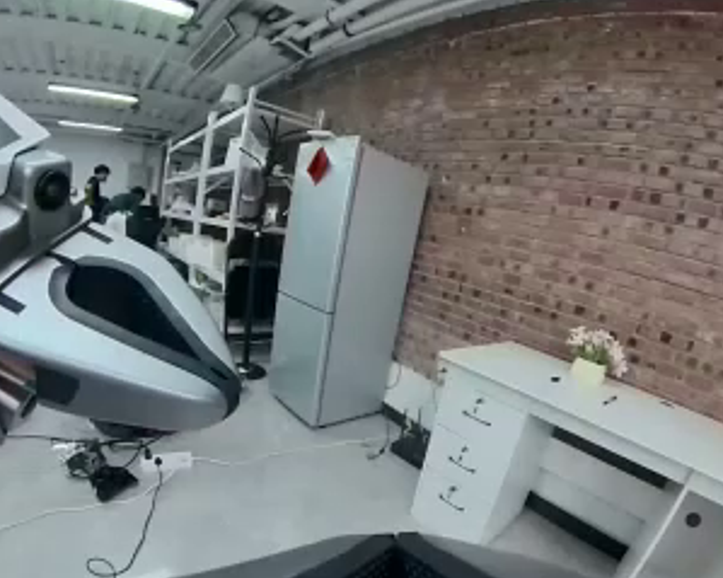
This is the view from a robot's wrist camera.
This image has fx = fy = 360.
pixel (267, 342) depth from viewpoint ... 290 cm
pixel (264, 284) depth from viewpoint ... 268 cm
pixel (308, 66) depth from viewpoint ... 333 cm
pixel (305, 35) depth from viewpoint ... 262 cm
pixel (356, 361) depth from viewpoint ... 205 cm
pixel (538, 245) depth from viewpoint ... 164 cm
